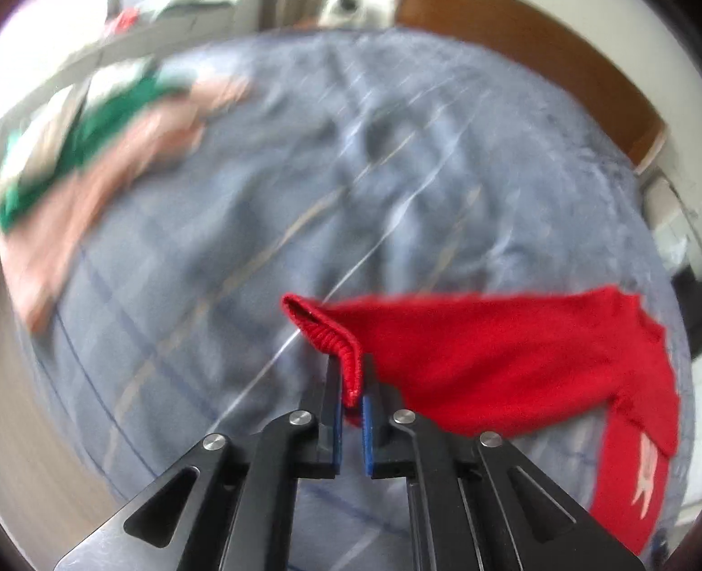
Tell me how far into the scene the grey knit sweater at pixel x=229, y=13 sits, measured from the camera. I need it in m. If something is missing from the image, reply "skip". skip
Can you measure the spot at x=450, y=86 to the red sweater at pixel x=509, y=362? I need it in m. If something is missing from the image, reply "skip". 0.626 metres
